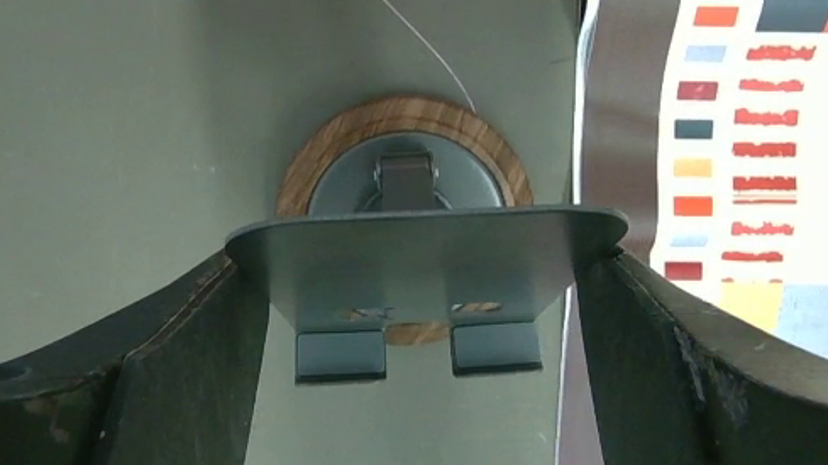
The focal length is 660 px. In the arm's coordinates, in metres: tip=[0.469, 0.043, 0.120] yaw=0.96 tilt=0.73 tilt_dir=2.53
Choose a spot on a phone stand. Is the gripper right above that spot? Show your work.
Phone stand: at (412, 242)
Going straight down, the gripper lands at: (424, 251)
Gap right in the image ≈ -0.002 m
Gap up in the image ≈ 0.012 m
Image right, in the arm's axes = (cos(yaw), sin(yaw)) = (cos(0.96), sin(0.96)) = (0.574, 0.819)
Image up, in the arm's axes = (-sin(yaw), cos(yaw)) = (-0.819, 0.574)
Move = gap right × image right + gap up × image up = -0.002 × (0.574, 0.819) + 0.012 × (-0.819, 0.574) = (-0.011, 0.005) m
Goal = tip + move = (0.469, 0.043) + (-0.011, 0.005) = (0.458, 0.048) m
Distance to move = √((-0.011)² + 0.005²) = 0.012 m
Lined up (within 0.02 m)? 0.012 < 0.02, so yes
